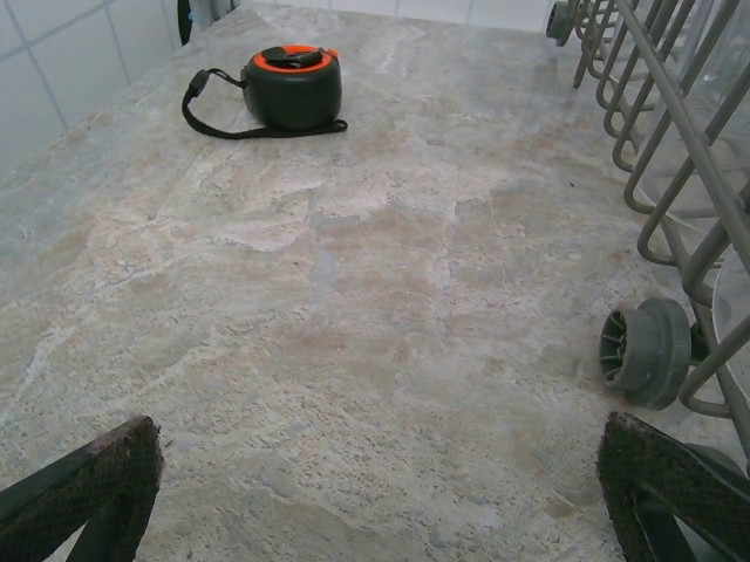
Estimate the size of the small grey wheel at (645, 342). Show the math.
Actual size ~ 3.5 cm
Endpoints: (645, 300), (645, 406)
Size in pixels = 406 - 300 = 106 px
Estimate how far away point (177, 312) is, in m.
0.18
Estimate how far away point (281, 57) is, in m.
0.26
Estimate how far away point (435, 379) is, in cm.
16.0
